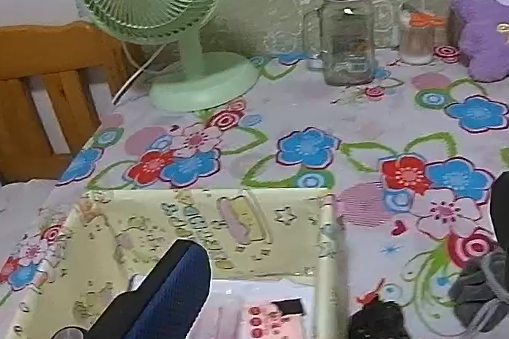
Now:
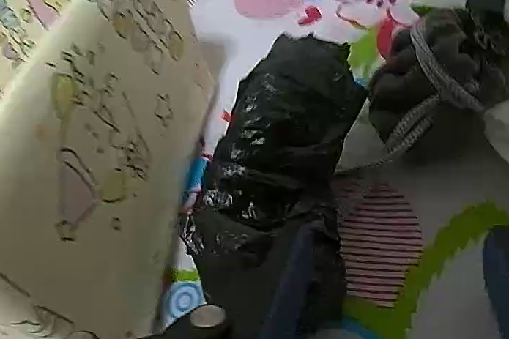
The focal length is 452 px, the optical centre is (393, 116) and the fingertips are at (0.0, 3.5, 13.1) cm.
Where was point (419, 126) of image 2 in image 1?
[487, 315]
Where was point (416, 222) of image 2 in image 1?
out of view
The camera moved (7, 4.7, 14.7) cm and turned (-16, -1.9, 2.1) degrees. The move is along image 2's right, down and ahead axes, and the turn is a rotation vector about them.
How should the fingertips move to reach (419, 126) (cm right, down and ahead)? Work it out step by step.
Same point in image 1: (487, 315)
Lens distortion: too large to triangulate
Estimated depth: about 16.8 cm
Right of the camera = (x - centre x) * depth / focal length = (419 - 393) * 16.8 / 452 = 1.0 cm
Down from the camera = (y - centre y) * depth / focal length = (126 - 116) * 16.8 / 452 = 0.4 cm
From the fingertips = (right, down, depth) - fingertips = (1.0, 0.4, 16.8) - (0.0, 3.5, 13.1) = (1.0, -3.1, 3.7) cm
Would the fingertips close on that exact spot? no
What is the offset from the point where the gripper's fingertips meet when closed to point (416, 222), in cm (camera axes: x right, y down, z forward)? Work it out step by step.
Same point in image 1: out of view, so can't triangulate
Estimated depth: about 16.6 cm
Right of the camera = (x - centre x) * depth / focal length = (416 - 393) * 16.6 / 452 = 0.8 cm
Down from the camera = (y - centre y) * depth / focal length = (222 - 116) * 16.6 / 452 = 3.9 cm
From the fingertips = (right, down, depth) - fingertips = (0.8, 3.9, 16.6) - (0.0, 3.5, 13.1) = (0.8, 0.4, 3.5) cm
Would the fingertips close on that exact spot? no
